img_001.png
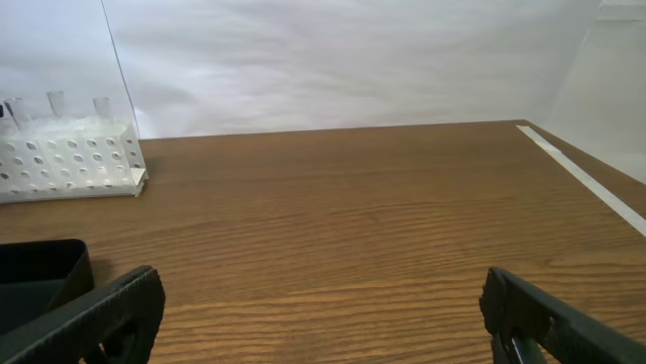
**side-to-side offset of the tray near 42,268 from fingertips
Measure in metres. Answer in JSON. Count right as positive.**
{"right_m": -0.272}

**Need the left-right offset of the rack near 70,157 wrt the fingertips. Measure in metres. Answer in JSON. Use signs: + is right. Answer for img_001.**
{"right_m": -0.328}

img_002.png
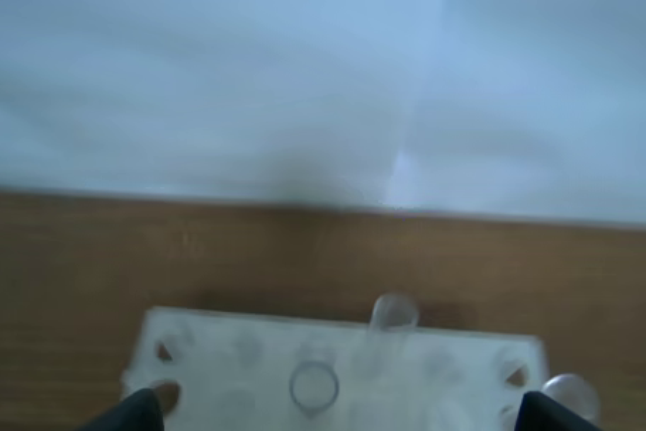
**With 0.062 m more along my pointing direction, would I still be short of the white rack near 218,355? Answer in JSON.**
{"value": true}

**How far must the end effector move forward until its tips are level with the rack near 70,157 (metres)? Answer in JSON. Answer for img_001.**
{"value_m": 0.265}

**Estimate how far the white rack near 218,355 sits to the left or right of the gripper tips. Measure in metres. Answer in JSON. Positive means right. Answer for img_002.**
{"right_m": -0.054}

